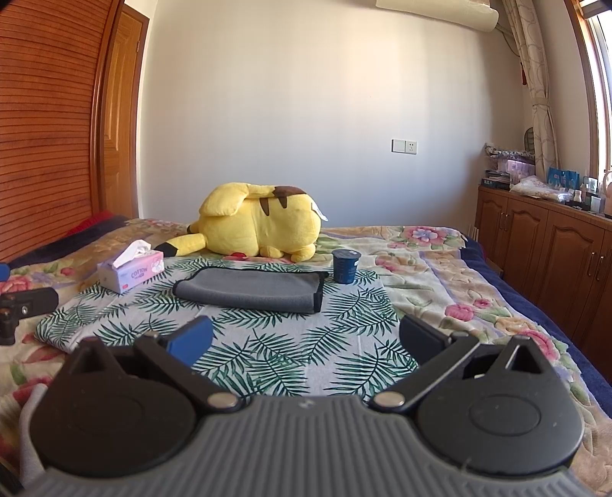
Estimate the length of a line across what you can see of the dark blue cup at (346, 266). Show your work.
Physical size ≈ 8.0 cm
Edges: (346, 249), (346, 283)
Size in pixels = 283 - 249 = 34 px
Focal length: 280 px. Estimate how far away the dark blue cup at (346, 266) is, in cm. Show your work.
Depth = focal length · physical size / size in pixels = 280 · 8.0 / 34 = 65.9 cm
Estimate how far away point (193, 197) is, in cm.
190.2
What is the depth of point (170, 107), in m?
1.698
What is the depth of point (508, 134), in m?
1.548
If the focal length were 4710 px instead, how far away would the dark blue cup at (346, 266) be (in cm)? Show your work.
Depth = focal length · physical size / size in pixels = 4710 · 8.0 / 34 = 1108.2 cm
